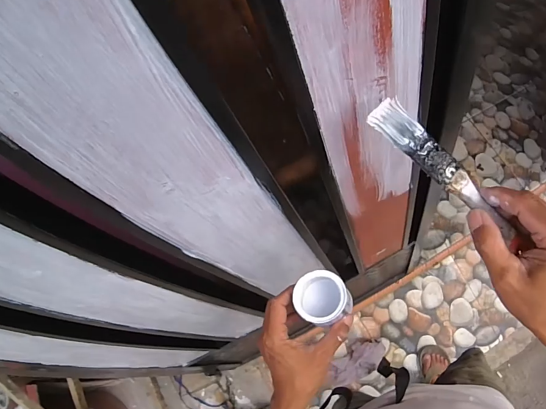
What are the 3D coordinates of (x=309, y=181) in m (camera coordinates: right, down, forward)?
(0.048, -0.031, 0.496)

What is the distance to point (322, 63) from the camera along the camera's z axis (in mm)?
237

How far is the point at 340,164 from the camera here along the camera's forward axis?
36.6cm

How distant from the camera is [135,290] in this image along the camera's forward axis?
1.338 feet

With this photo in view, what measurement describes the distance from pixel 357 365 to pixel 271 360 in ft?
3.107

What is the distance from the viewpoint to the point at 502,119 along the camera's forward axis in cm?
133.0

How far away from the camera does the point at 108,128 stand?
8.15 inches

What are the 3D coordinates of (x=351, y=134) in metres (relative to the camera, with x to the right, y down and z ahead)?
(0.069, -0.062, 0.326)

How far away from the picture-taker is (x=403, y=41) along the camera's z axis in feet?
0.802

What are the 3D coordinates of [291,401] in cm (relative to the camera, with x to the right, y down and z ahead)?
(1.2, 21.0, 36.2)

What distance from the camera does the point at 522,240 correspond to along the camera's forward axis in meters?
0.234

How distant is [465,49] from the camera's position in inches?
11.26

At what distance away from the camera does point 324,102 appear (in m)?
0.273
